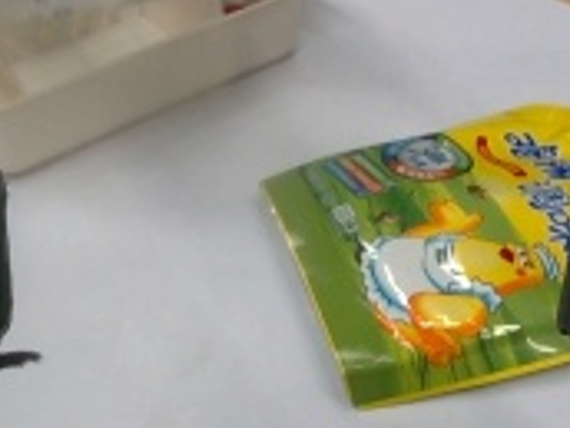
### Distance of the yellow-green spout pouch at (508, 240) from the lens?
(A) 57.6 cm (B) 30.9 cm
(B) 30.9 cm

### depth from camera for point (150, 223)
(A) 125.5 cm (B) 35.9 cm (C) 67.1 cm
(B) 35.9 cm

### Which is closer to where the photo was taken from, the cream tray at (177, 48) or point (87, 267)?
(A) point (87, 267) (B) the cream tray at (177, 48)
(A) point (87, 267)

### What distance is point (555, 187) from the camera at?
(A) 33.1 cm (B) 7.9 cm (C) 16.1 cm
(A) 33.1 cm

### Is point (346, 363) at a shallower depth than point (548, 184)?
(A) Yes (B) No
(A) Yes

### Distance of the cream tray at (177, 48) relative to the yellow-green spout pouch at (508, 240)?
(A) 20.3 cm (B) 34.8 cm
(A) 20.3 cm

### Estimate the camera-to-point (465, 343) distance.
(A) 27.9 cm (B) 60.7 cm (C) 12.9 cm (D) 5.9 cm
(A) 27.9 cm

